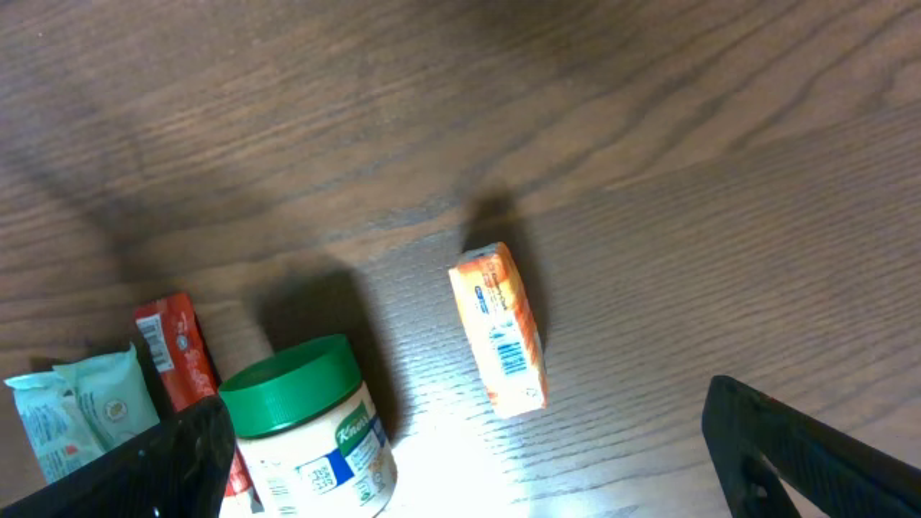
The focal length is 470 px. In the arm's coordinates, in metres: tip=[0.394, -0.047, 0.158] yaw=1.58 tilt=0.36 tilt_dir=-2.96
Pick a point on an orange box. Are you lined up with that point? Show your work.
Orange box: at (491, 297)
Where the gripper would land: (472, 316)
Error right in the image ~ 0.008 m
Error up in the image ~ 0.009 m
Image right, in the arm's axes = (cos(yaw), sin(yaw)) = (cos(1.58), sin(1.58)) = (-0.009, 1.000)
Image up, in the arm's axes = (-sin(yaw), cos(yaw)) = (-1.000, -0.009)
Move = error right * image right + error up * image up = 0.008 * (-0.009, 1.000) + 0.009 * (-1.000, -0.009) = (-0.009, 0.008) m
Target = tip + move = (0.394, -0.047) + (-0.009, 0.008) = (0.385, -0.039) m
Distance to move = sqrt((-0.009)**2 + 0.008**2) = 0.012 m
Lined up (within 0.02 m)? 0.012 < 0.02, so yes
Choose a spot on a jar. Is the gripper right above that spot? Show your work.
Jar: at (311, 439)
Where the gripper would land: (472, 316)
Error right in the image ~ -0.072 m
Error up in the image ~ -0.056 m
Image right, in the arm's axes = (cos(yaw), sin(yaw)) = (cos(1.58), sin(1.58)) = (-0.009, 1.000)
Image up, in the arm's axes = (-sin(yaw), cos(yaw)) = (-1.000, -0.009)
Move = error right * image right + error up * image up = -0.072 * (-0.009, 1.000) + (-0.056) * (-1.000, -0.009) = (0.057, -0.071) m
Target = tip + move = (0.394, -0.047) + (0.057, -0.071) = (0.451, -0.118) m
Distance to move = sqrt(0.057**2 + (-0.071)**2) = 0.091 m
Lined up (within 0.02 m)? 0.091 >= 0.02, so no
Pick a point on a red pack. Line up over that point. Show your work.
Red pack: at (164, 318)
Where the gripper would land: (472, 316)
Error right in the image ~ -0.178 m
Error up in the image ~ -0.015 m
Image right, in the arm's axes = (cos(yaw), sin(yaw)) = (cos(1.58), sin(1.58)) = (-0.009, 1.000)
Image up, in the arm's axes = (-sin(yaw), cos(yaw)) = (-1.000, -0.009)
Move = error right * image right + error up * image up = -0.178 * (-0.009, 1.000) + (-0.015) * (-1.000, -0.009) = (0.017, -0.178) m
Target = tip + move = (0.394, -0.047) + (0.017, -0.178) = (0.411, -0.225) m
Distance to move = sqrt(0.017**2 + (-0.178)**2) = 0.179 m
Already lined up (within 0.02 m)? 0.179 >= 0.02, so no
